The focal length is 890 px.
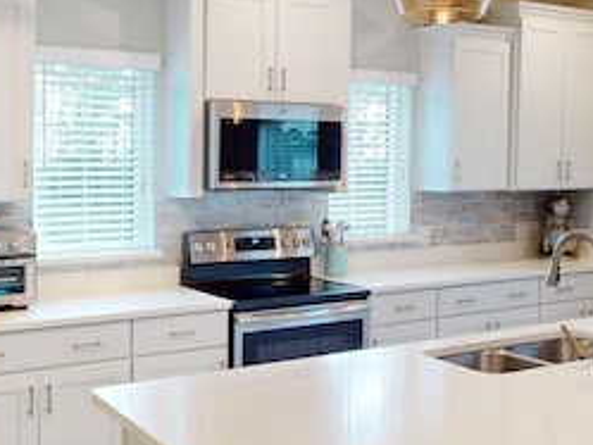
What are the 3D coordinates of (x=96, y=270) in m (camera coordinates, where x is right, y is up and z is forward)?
(-0.94, -0.22, 4.25)

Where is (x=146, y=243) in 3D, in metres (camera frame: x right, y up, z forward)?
(-0.74, -0.11, 4.43)

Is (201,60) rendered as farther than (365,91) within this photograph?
No

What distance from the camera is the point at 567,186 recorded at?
5.46m

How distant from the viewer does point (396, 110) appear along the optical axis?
17.3 ft

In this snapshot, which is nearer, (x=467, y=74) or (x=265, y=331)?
(x=265, y=331)

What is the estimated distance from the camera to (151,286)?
14.3 ft

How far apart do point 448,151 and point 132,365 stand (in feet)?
7.36

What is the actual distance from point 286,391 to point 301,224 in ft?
8.46

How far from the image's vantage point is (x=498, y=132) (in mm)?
5184

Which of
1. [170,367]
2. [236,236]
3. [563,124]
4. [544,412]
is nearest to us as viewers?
[544,412]

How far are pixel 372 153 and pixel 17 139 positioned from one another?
214 centimetres

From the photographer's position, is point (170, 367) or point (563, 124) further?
point (563, 124)

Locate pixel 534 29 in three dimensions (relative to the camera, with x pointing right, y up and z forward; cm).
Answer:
(142, 115, 520)

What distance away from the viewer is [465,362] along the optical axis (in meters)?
2.83

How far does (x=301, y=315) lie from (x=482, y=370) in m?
1.41

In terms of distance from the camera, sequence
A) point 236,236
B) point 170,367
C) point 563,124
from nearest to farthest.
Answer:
point 170,367
point 236,236
point 563,124

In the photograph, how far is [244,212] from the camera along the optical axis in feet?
15.2

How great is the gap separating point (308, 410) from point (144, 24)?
2749 millimetres

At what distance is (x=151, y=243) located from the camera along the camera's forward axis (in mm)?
4425

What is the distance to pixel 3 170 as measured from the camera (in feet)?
12.4

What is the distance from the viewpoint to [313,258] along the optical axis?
485 centimetres

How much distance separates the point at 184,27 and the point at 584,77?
2623mm
